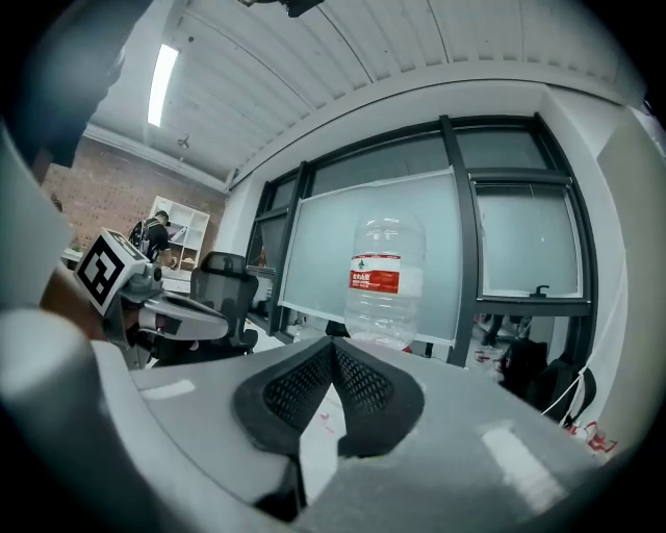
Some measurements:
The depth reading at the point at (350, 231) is 1.28m.
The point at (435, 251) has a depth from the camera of 0.90m.
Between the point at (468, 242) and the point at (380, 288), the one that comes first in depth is the point at (380, 288).
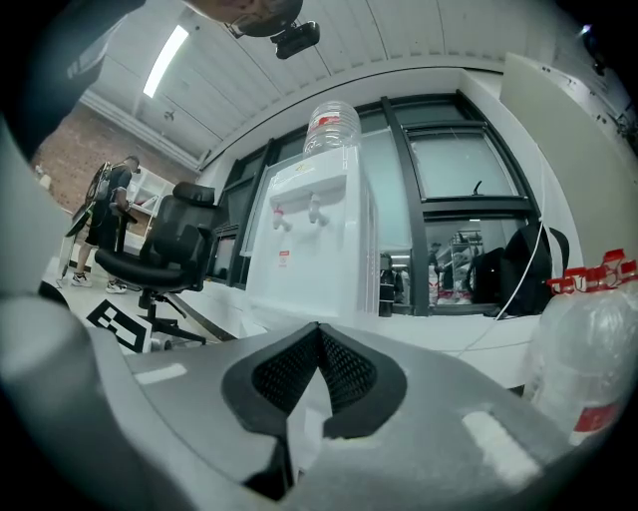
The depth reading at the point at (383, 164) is 1.06m.
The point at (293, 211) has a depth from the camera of 0.40m.
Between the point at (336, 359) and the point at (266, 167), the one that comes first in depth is the point at (336, 359).
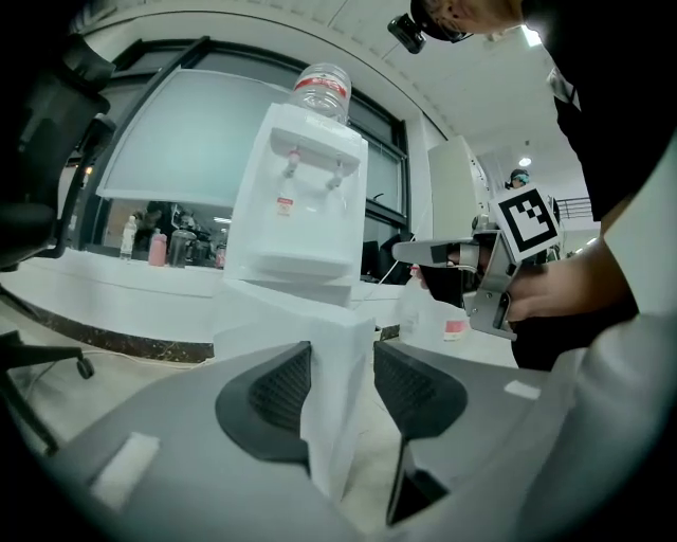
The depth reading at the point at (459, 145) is 1.07m.
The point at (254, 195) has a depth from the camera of 0.28m.
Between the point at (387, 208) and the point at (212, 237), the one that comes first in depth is the point at (212, 237).
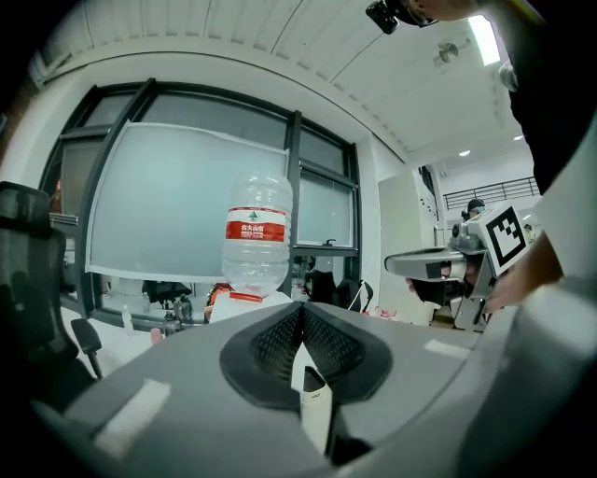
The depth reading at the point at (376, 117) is 1.43m.
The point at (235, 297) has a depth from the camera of 0.39m.
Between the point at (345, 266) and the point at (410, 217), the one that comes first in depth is the point at (410, 217).
